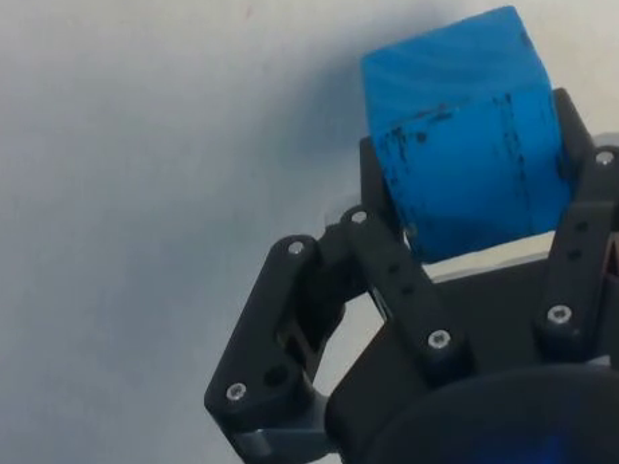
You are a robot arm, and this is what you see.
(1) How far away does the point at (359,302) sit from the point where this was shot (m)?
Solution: roughly 0.348 m
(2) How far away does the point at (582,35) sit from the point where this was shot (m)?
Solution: roughly 0.287 m
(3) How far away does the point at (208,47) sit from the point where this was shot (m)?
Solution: roughly 0.285 m
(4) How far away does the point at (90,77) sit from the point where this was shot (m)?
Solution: roughly 0.290 m
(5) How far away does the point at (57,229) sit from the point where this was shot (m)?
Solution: roughly 0.324 m
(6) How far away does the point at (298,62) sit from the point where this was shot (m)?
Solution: roughly 0.289 m
